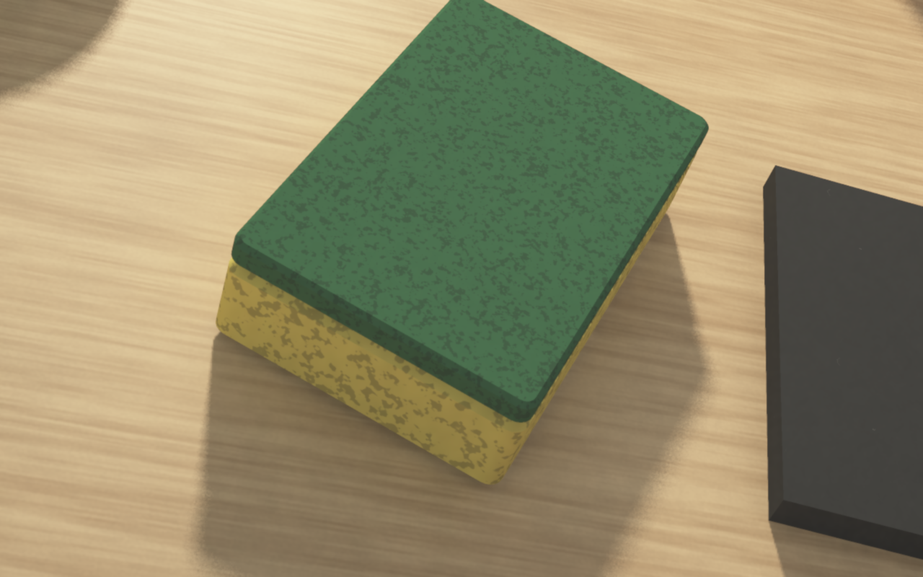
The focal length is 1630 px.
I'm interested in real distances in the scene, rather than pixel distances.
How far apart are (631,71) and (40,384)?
0.17 metres

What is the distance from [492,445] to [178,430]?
0.186 feet

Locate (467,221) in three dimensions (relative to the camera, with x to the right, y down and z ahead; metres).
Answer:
(0.001, -0.013, 0.310)

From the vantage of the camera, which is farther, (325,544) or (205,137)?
(205,137)

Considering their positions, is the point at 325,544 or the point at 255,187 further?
the point at 255,187

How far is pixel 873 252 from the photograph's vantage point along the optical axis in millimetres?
364

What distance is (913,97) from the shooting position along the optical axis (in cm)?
41.9

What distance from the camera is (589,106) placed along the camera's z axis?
341mm

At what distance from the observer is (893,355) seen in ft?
1.13

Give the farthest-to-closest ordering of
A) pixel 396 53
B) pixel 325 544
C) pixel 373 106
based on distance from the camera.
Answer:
pixel 396 53, pixel 373 106, pixel 325 544

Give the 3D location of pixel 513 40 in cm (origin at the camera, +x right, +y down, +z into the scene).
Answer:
(1.1, -5.3, 34.9)

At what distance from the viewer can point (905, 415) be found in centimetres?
33.4

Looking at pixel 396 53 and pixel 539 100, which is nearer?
pixel 539 100

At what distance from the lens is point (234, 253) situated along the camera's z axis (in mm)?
294

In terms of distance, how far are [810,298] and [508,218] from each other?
0.08 m

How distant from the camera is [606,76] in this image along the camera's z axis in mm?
349

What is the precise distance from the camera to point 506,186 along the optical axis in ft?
1.05

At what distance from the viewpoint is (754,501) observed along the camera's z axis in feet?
1.05

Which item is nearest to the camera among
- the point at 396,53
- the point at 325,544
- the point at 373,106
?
the point at 325,544

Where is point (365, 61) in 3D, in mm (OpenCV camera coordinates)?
(-22, -52, 374)

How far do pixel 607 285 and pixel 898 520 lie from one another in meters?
0.07

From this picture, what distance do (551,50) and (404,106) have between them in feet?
0.14

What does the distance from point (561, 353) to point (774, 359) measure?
0.07 meters
